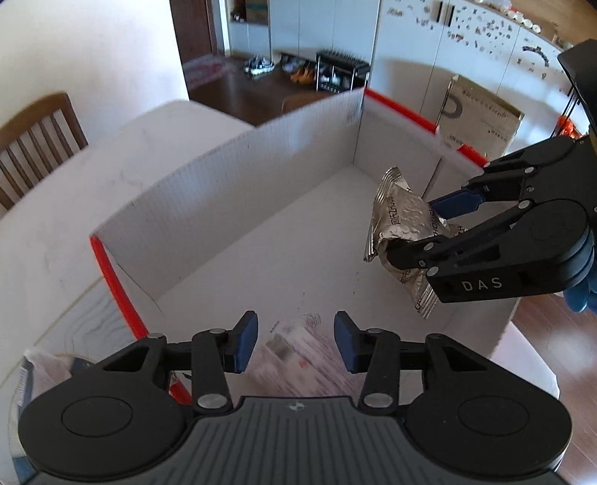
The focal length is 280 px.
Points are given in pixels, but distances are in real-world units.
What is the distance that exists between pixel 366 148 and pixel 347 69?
1.704m

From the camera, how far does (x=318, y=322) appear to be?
230 millimetres

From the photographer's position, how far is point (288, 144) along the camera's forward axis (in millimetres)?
241

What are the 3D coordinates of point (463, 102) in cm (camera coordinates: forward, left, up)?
(119.5, -88.1, 75.3)

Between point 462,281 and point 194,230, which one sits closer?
point 462,281

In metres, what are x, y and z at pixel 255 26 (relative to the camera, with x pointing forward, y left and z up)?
(1.992, 0.381, 1.958)

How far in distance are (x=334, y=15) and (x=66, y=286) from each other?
6.897 ft

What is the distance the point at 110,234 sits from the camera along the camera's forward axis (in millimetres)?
161

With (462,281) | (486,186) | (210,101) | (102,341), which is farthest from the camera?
(210,101)

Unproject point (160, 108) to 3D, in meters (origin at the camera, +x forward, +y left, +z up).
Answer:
(0.437, 0.254, 0.250)

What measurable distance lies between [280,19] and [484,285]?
249.0 centimetres

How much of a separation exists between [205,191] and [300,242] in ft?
0.353

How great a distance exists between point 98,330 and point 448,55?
1.837 m

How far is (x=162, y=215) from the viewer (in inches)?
7.45

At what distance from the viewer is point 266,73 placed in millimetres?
2170

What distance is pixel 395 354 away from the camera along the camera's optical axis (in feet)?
0.264

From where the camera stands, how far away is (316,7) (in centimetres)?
150.4

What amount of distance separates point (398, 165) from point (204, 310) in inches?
9.48

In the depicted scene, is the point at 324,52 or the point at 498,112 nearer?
the point at 498,112

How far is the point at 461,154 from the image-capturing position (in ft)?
0.693

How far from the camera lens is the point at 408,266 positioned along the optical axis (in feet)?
0.557

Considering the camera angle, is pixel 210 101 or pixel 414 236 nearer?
pixel 414 236

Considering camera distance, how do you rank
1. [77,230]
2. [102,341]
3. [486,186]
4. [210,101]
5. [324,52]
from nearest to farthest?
[486,186] < [102,341] < [77,230] < [324,52] < [210,101]
